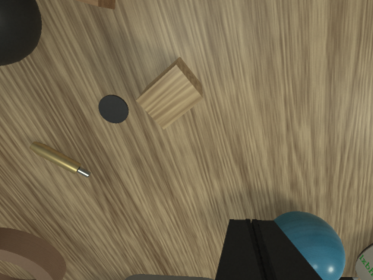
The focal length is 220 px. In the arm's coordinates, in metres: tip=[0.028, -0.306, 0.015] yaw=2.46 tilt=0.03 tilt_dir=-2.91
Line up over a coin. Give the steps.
Coin: pixel (113, 109)
Going straight down, the gripper lands at: (222, 131)
Error right in the image: about -0.087 m
Error up in the image: about 0.020 m
Image right, in the arm's axes = (cos(yaw), sin(yaw)) = (cos(2.46), sin(2.46)) = (-0.777, 0.630)
Image up, in the arm's axes = (-sin(yaw), cos(yaw)) = (-0.630, -0.777)
Move = error right * image right + error up * image up = -0.087 * (-0.777, 0.630) + 0.020 * (-0.630, -0.777) = (0.055, -0.070) m
Goal = tip + move = (0.028, -0.306) + (0.055, -0.070) = (0.083, -0.376) m
Distance to move = sqrt(0.055^2 + (-0.070)^2) = 0.089 m
Lined up already (within 0.02 m)? 0.089 >= 0.02, so no
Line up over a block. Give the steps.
Block: pixel (171, 93)
Going straight down, the gripper lands at: (222, 131)
Error right in the image: about -0.038 m
Error up in the image: about 0.042 m
Image right, in the arm's axes = (cos(yaw), sin(yaw)) = (cos(2.46), sin(2.46)) = (-0.777, 0.630)
Image up, in the arm's axes = (-sin(yaw), cos(yaw)) = (-0.630, -0.777)
Move = error right * image right + error up * image up = -0.038 * (-0.777, 0.630) + 0.042 * (-0.630, -0.777) = (0.003, -0.057) m
Goal = tip + move = (0.028, -0.306) + (0.003, -0.057) = (0.031, -0.363) m
Distance to move = sqrt(0.003^2 + (-0.057)^2) = 0.057 m
Lined up already (within 0.02 m)? 0.057 >= 0.02, so no
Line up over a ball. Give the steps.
Ball: pixel (315, 243)
Going straight down, the gripper lands at: (222, 131)
Error right in the image: about 0.074 m
Error up in the image: about -0.072 m
Image right, in the arm's axes = (cos(yaw), sin(yaw)) = (cos(2.46), sin(2.46)) = (-0.777, 0.630)
Image up, in the arm's axes = (-sin(yaw), cos(yaw)) = (-0.630, -0.777)
Move = error right * image right + error up * image up = 0.074 * (-0.777, 0.630) + (-0.072) * (-0.630, -0.777) = (-0.012, 0.103) m
Goal = tip + move = (0.028, -0.306) + (-0.012, 0.103) = (0.016, -0.203) m
Distance to move = sqrt((-0.012)^2 + 0.103^2) = 0.104 m
Lined up already (within 0.02 m)? 0.104 >= 0.02, so no
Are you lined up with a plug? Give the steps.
Plug: pixel (58, 158)
Going straight down, the gripper lands at: (222, 131)
Error right in the image: about -0.137 m
Error up in the image: about -0.022 m
Image right, in the arm's axes = (cos(yaw), sin(yaw)) = (cos(2.46), sin(2.46)) = (-0.777, 0.630)
Image up, in the arm's axes = (-sin(yaw), cos(yaw)) = (-0.630, -0.777)
Move = error right * image right + error up * image up = -0.137 * (-0.777, 0.630) + (-0.022) * (-0.630, -0.777) = (0.120, -0.069) m
Goal = tip + move = (0.028, -0.306) + (0.120, -0.069) = (0.148, -0.375) m
Distance to move = sqrt(0.120^2 + (-0.069)^2) = 0.138 m
Lined up (within 0.02 m)? 0.138 >= 0.02, so no
